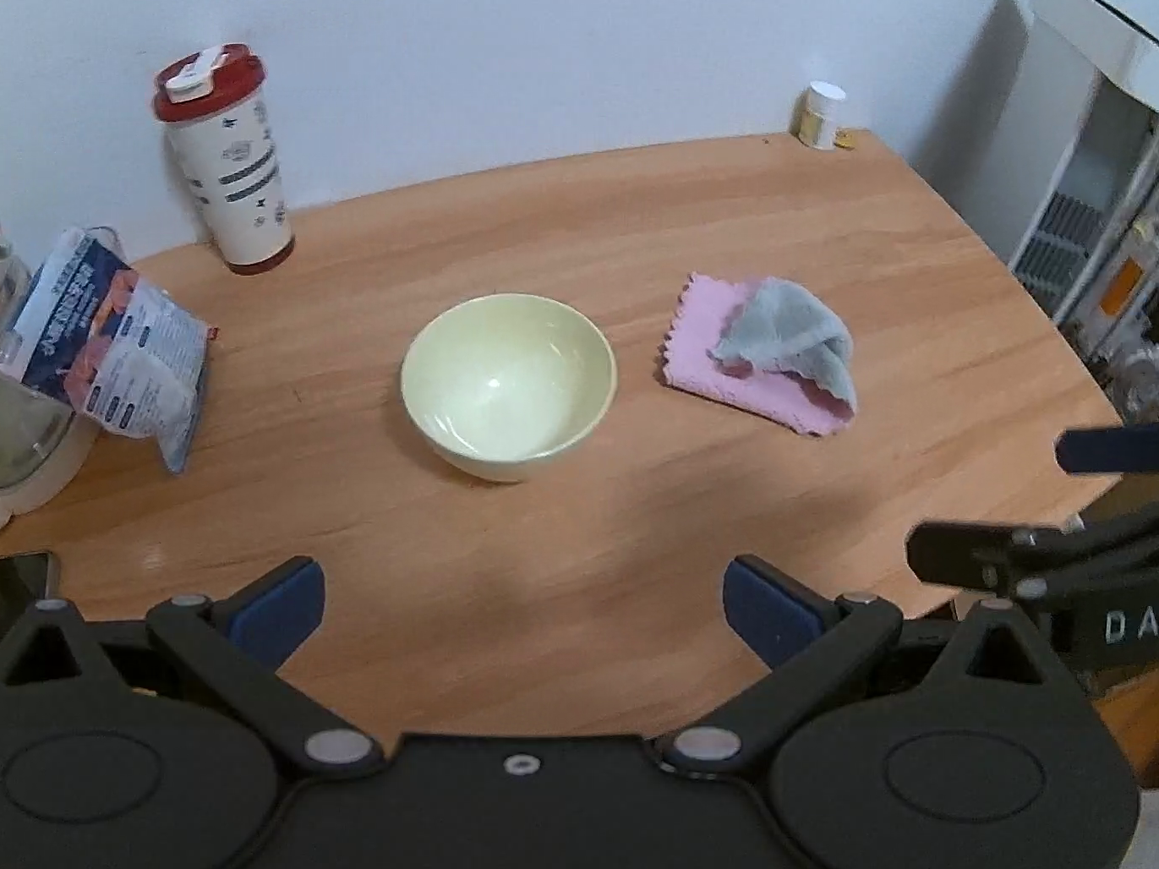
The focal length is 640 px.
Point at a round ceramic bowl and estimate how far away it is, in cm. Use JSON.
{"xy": [509, 387], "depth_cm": 38.3}
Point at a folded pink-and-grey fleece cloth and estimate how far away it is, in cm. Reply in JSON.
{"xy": [767, 353], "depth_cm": 40.6}
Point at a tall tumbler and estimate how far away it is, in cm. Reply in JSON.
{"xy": [227, 159], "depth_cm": 39.9}
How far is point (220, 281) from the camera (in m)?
0.492
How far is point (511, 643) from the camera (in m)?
0.317
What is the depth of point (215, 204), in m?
0.429
